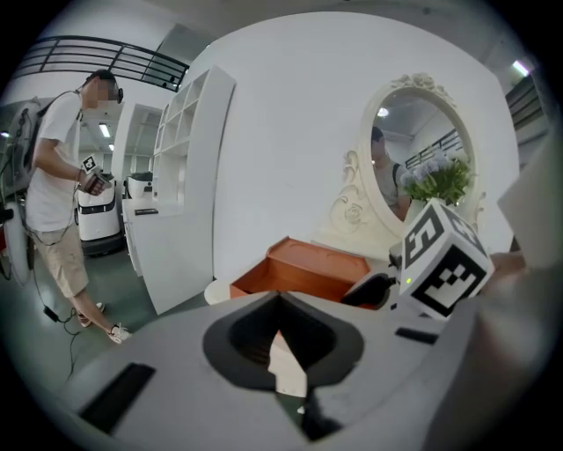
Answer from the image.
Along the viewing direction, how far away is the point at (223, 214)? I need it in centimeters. Somewhere near 94.6 cm.
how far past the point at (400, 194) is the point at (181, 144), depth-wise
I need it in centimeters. 33.5 cm, approximately.
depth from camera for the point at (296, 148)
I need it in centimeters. The depth is 60.1 cm.
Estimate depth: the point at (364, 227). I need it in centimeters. 44.1 cm, roughly.
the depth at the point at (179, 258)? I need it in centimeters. Depth: 82.3 cm.
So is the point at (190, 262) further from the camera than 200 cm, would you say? No
